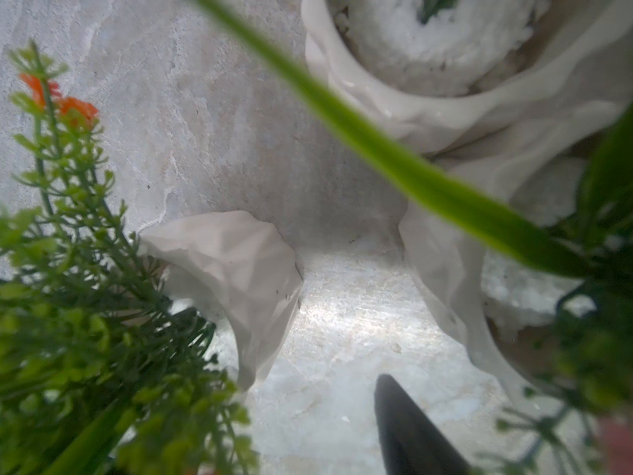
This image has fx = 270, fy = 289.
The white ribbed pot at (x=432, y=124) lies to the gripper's right.
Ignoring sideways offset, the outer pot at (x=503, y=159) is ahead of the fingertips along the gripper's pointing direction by 11 mm.
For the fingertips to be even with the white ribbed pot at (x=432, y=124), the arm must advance 17 mm.
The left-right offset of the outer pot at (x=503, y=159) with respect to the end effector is 55 mm right.
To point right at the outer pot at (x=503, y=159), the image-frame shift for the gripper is up.
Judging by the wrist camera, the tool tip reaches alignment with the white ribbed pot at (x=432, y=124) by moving up.
